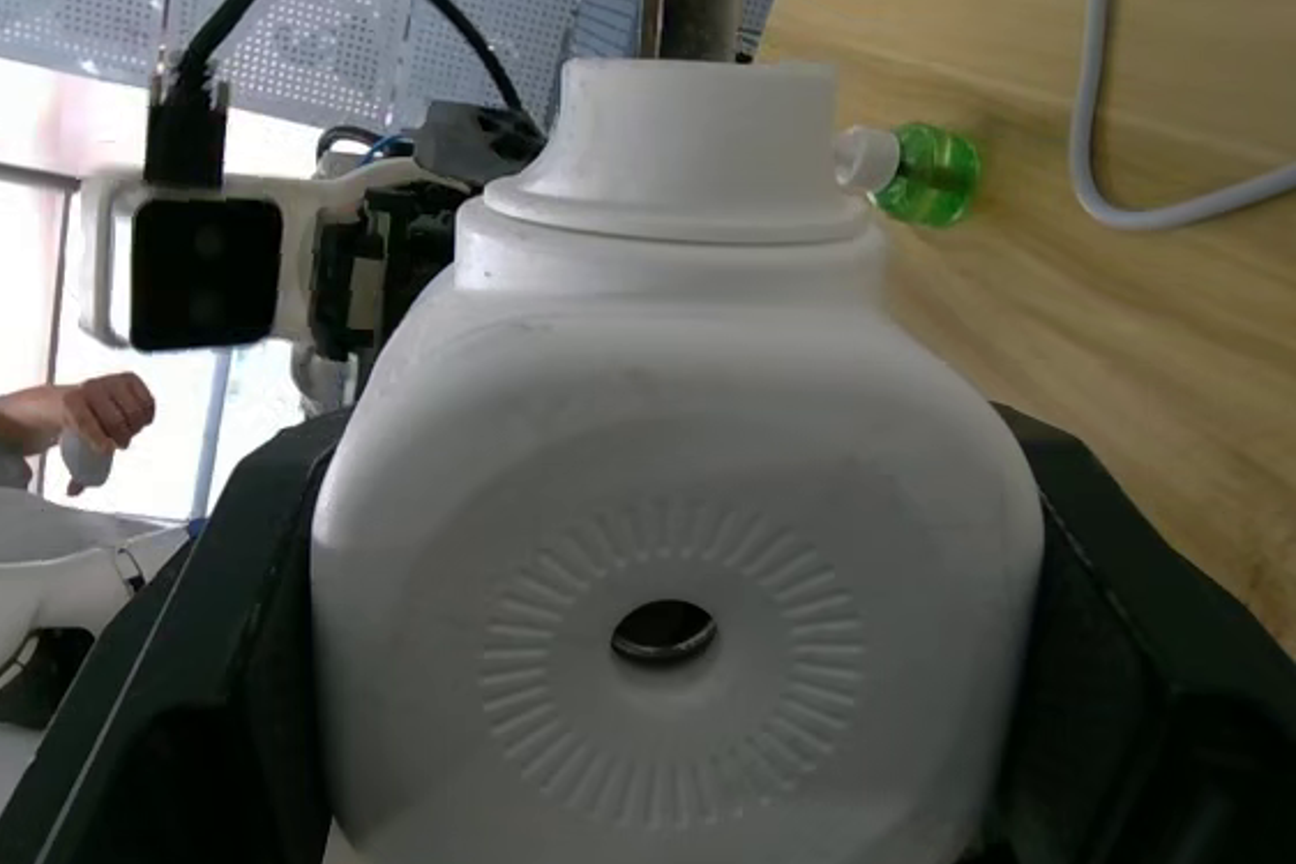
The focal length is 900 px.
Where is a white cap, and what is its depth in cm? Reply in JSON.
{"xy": [868, 153], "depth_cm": 40.2}
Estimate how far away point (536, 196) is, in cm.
7.1
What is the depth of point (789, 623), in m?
0.069
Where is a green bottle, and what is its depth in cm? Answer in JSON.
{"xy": [914, 171], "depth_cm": 40.6}
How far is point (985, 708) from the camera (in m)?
0.070
